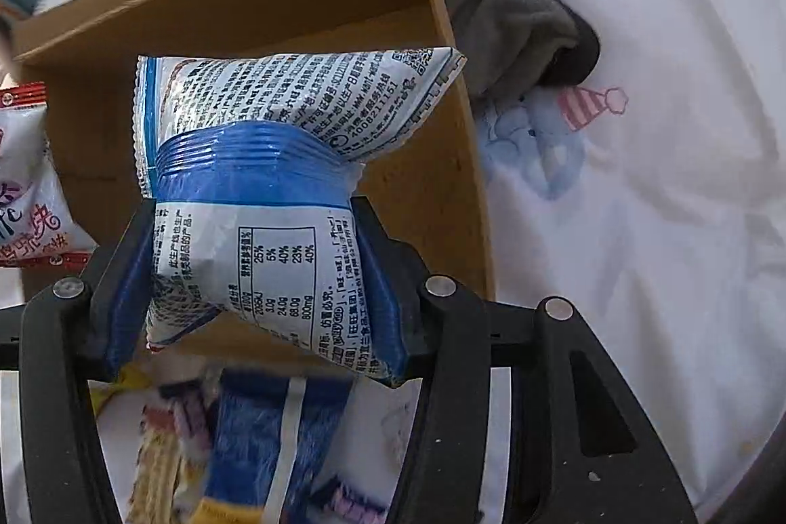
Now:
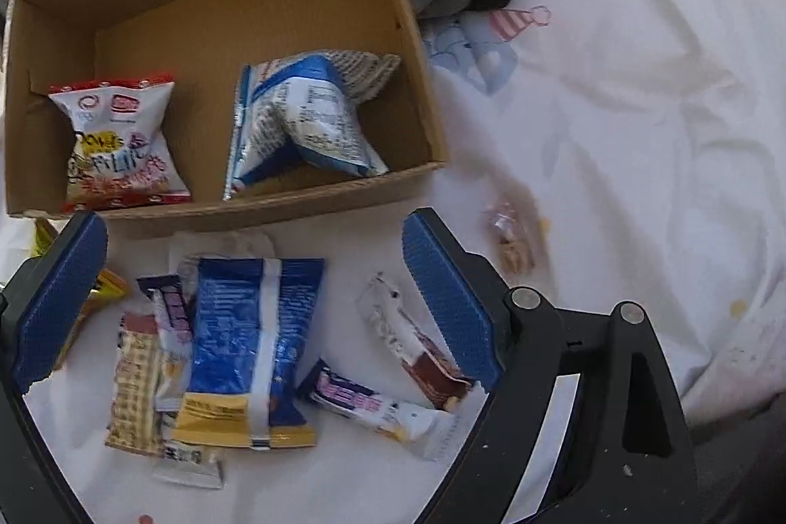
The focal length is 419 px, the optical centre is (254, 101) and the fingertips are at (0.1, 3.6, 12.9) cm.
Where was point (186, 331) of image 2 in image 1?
[206, 438]
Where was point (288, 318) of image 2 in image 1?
[309, 441]
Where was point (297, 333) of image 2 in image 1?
[316, 455]
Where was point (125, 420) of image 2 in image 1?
[144, 505]
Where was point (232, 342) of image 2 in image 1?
[251, 456]
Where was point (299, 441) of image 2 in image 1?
out of view
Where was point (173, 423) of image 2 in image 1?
[187, 521]
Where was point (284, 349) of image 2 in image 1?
[301, 469]
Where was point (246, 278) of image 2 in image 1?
[270, 397]
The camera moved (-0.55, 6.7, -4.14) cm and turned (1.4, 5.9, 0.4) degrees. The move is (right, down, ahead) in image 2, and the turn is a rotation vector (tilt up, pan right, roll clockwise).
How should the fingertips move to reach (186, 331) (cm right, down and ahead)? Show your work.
Match in image 1: (206, 438)
Lens distortion: too large to triangulate
Estimated depth ≈ 21.7 cm
Right of the camera ≈ -4.0 cm
Down from the camera ≈ 13.5 cm
Offset = (right, down, depth) - fingertips = (-4.0, 13.5, 21.7) - (0.1, 3.6, 12.9) = (-4.1, 9.9, 8.8) cm
Is that point where the fingertips would close? no
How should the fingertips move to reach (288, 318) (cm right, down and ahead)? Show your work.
Match in image 1: (309, 441)
Lens distortion: too large to triangulate
Estimated depth ≈ 20.6 cm
Right of the camera ≈ 1.9 cm
Down from the camera ≈ 11.9 cm
Offset = (right, down, depth) - fingertips = (1.9, 11.9, 20.6) - (0.1, 3.6, 12.9) = (1.8, 8.3, 7.7) cm
Is that point where the fingertips would close? no
